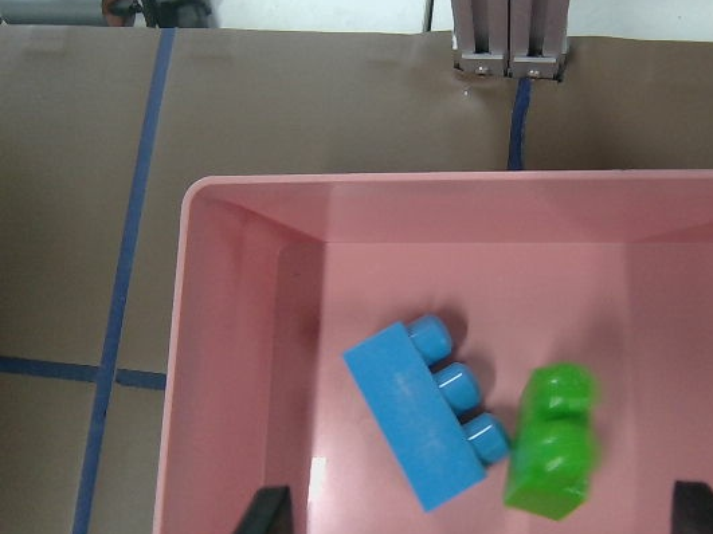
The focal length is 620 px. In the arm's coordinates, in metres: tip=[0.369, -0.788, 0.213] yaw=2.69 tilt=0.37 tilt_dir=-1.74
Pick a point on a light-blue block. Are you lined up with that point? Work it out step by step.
Light-blue block: pixel (422, 416)
Where the gripper would land: (494, 459)
Error right in the image ~ -0.037 m
Error up in the image ~ 0.023 m
Image right, in the arm's axes = (cos(yaw), sin(yaw)) = (cos(2.69), sin(2.69)) = (-0.900, 0.436)
Image up, in the arm's axes = (-sin(yaw), cos(yaw)) = (-0.436, -0.900)
Move = error right * image right + error up * image up = -0.037 * (-0.900, 0.436) + 0.023 * (-0.436, -0.900) = (0.023, -0.037) m
Target = tip + move = (0.369, -0.788) + (0.023, -0.037) = (0.392, -0.825) m
Distance to move = sqrt(0.023**2 + (-0.037)**2) = 0.044 m
Lined up (within 0.02 m)? 0.044 >= 0.02, so no
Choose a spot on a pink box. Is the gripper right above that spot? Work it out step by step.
Pink box: pixel (227, 383)
Where the gripper would land: (494, 459)
Error right in the image ~ -0.139 m
Error up in the image ~ 0.043 m
Image right, in the arm's axes = (cos(yaw), sin(yaw)) = (cos(2.69), sin(2.69)) = (-0.900, 0.436)
Image up, in the arm's axes = (-sin(yaw), cos(yaw)) = (-0.436, -0.900)
Move = error right * image right + error up * image up = -0.139 * (-0.900, 0.436) + 0.043 * (-0.436, -0.900) = (0.106, -0.099) m
Target = tip + move = (0.369, -0.788) + (0.106, -0.099) = (0.475, -0.887) m
Distance to move = sqrt(0.106**2 + (-0.099)**2) = 0.145 m
Lined up (within 0.02 m)? 0.145 >= 0.02, so no
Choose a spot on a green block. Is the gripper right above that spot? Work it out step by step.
Green block: pixel (549, 442)
Where the gripper would land: (494, 459)
Error right in the image ~ 0.028 m
Error up in the image ~ 0.009 m
Image right, in the arm's axes = (cos(yaw), sin(yaw)) = (cos(2.69), sin(2.69)) = (-0.900, 0.436)
Image up, in the arm's axes = (-sin(yaw), cos(yaw)) = (-0.436, -0.900)
Move = error right * image right + error up * image up = 0.028 * (-0.900, 0.436) + 0.009 * (-0.436, -0.900) = (-0.029, 0.004) m
Target = tip + move = (0.369, -0.788) + (-0.029, 0.004) = (0.340, -0.784) m
Distance to move = sqrt((-0.029)**2 + 0.004**2) = 0.029 m
Lined up (within 0.02 m)? 0.029 >= 0.02, so no
